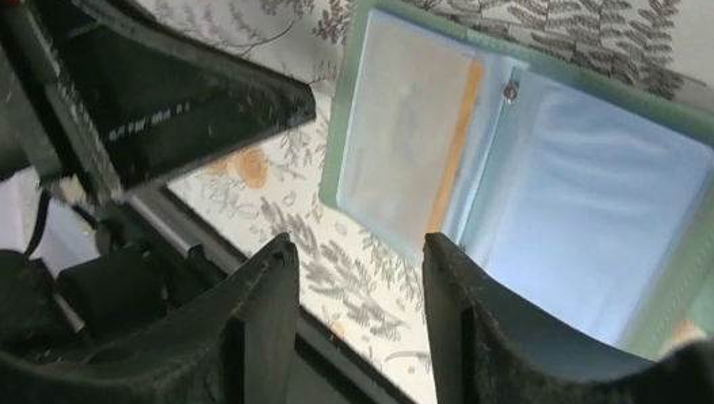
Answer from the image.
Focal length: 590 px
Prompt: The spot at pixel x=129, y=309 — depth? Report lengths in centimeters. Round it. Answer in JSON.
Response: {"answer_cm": 39}

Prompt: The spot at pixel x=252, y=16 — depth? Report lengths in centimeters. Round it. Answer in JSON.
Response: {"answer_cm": 30}

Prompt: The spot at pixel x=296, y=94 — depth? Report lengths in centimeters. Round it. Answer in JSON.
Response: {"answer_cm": 23}

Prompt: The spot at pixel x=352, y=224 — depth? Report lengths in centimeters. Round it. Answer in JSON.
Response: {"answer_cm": 28}

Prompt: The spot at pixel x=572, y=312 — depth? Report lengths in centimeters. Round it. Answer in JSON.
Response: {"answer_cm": 21}

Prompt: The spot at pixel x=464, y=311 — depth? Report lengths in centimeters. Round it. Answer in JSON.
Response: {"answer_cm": 9}

